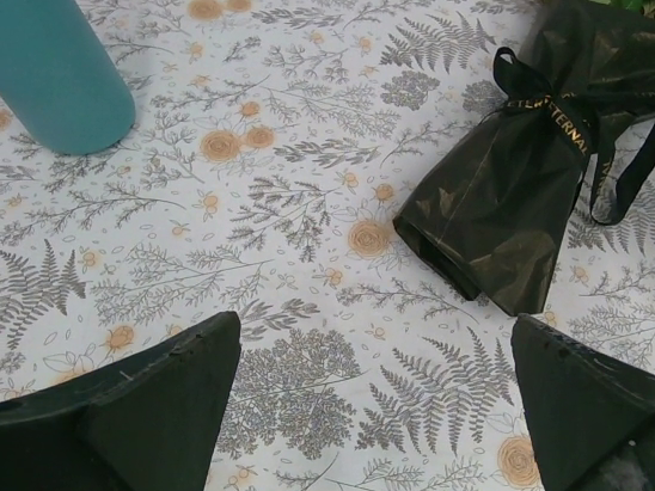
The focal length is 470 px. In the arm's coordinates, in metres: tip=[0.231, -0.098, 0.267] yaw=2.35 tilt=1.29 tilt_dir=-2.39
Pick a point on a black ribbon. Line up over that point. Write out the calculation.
Black ribbon: pixel (527, 87)
Spot straight below the gripper: (342, 414)
Error right in the picture ~ 0.153 m
Error up in the picture ~ 0.282 m
Picture right, in the arm's axes = (cos(yaw), sin(yaw)) = (cos(2.35), sin(2.35)) = (-0.703, 0.711)
Picture up, in the arm's axes = (-sin(yaw), cos(yaw)) = (-0.711, -0.703)
Move = error right * picture right + error up * picture up = 0.153 * (-0.703, 0.711) + 0.282 * (-0.711, -0.703) = (-0.308, -0.089) m
New position = tip + move = (0.231, -0.098) + (-0.308, -0.089) = (-0.077, -0.187) m
Distance to move = sqrt((-0.308)**2 + (-0.089)**2) = 0.321 m
Lined up to begin with (within 0.02 m)? 0.321 >= 0.02, so no
